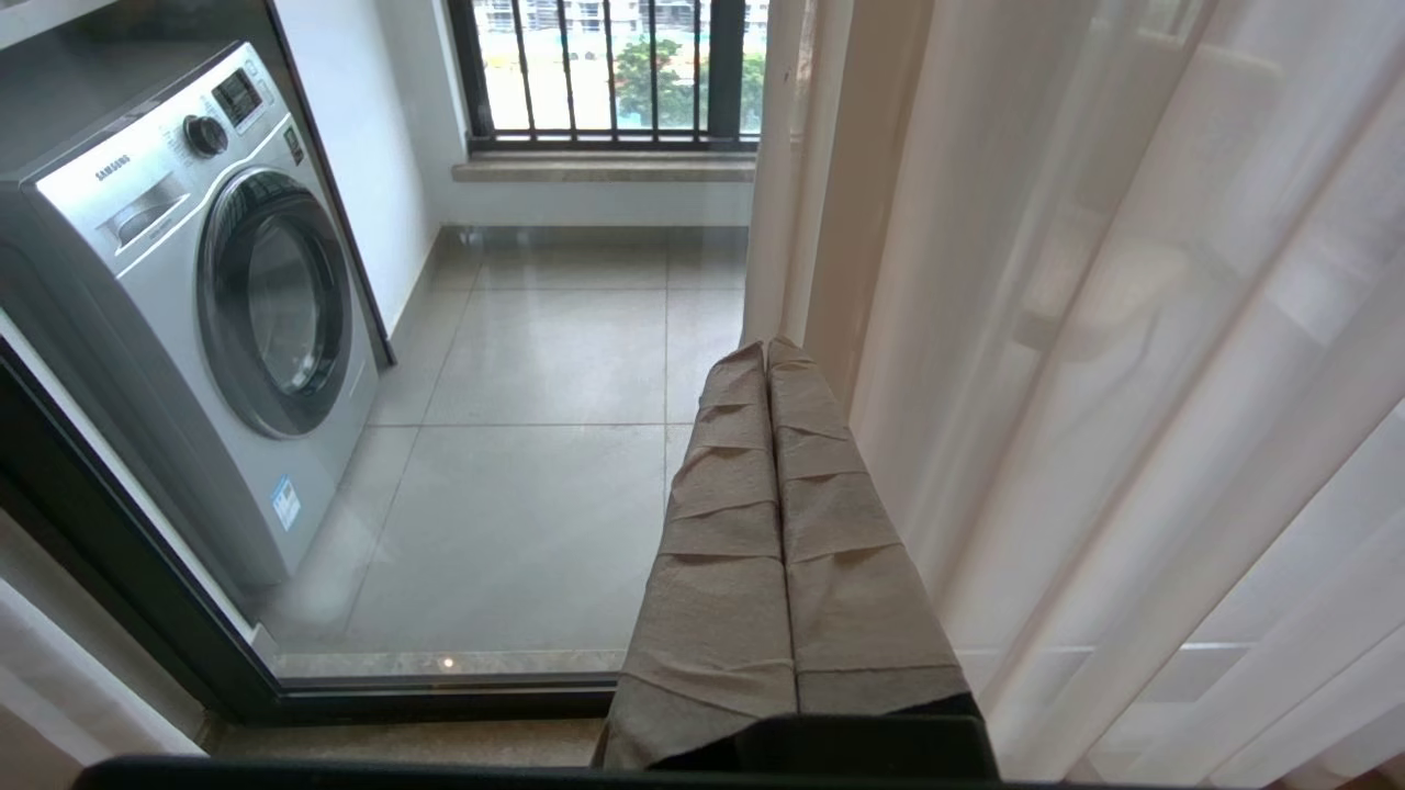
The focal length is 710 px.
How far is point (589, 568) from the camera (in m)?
1.359
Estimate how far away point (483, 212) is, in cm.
203.8
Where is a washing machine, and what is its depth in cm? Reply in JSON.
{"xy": [182, 300], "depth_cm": 98.0}
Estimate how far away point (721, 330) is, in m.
1.851
